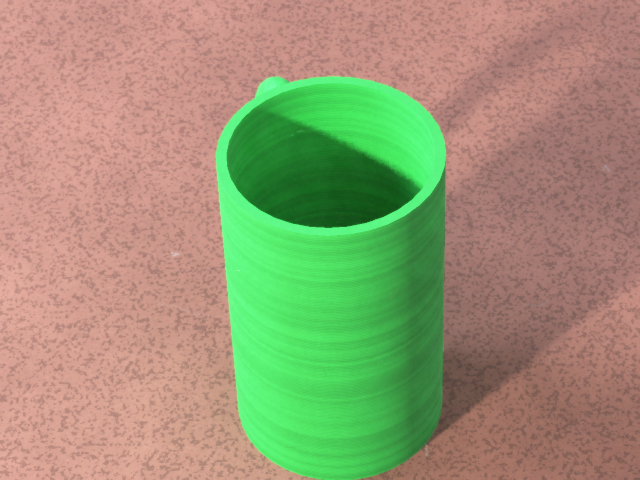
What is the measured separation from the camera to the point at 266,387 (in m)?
0.653

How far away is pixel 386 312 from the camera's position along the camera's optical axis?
0.623 meters

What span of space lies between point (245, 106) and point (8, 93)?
0.195m

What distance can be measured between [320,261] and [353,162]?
6.6 centimetres

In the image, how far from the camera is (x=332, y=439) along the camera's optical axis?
2.160ft

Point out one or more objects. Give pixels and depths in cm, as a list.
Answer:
- mug (339, 290): 61.1 cm

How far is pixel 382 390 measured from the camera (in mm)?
646

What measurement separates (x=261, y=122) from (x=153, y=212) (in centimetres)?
12.8

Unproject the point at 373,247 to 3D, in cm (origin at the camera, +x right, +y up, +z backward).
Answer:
(1.5, -0.2, -60.1)

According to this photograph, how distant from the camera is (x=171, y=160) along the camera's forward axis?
30.50 inches

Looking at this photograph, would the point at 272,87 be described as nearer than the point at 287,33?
Yes

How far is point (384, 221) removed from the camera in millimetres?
598

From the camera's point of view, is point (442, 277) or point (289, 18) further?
point (289, 18)

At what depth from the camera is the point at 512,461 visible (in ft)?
2.218

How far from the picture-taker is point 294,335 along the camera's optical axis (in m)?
0.628

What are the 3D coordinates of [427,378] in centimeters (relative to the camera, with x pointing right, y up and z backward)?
(3.3, -4.2, -66.0)

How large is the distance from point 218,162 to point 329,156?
0.053 meters

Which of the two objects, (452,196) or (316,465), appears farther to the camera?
(452,196)
